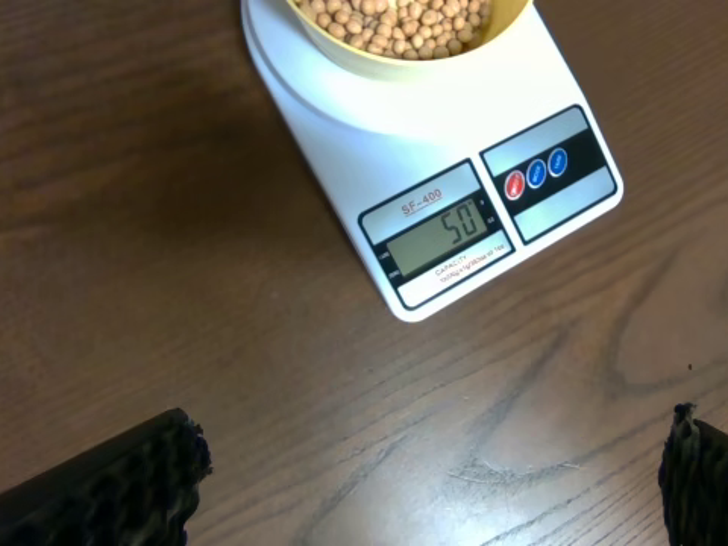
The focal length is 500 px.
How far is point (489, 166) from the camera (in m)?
0.259
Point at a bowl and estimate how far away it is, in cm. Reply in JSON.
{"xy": [370, 65], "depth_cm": 20.1}
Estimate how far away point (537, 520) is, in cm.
26.8
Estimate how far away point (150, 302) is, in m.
0.240
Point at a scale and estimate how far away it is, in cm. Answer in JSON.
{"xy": [461, 164], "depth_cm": 25.5}
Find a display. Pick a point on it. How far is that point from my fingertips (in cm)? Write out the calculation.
Where the fingertips would meet: pixel (433, 447), depth ≈ 9.5 cm
Display: pixel (455, 225), depth ≈ 25.5 cm
Forward = object depth − fingertip depth = 25.5 − 9.5 = 16.0 cm
Right of the fingertips ≈ 1.0 cm
Down from the fingertips ≈ -5.8 cm
Straight-line distance = √(forward² + right² + down²) = √(16.0² + 1.0² + (-5.8)²) = 17.0 cm
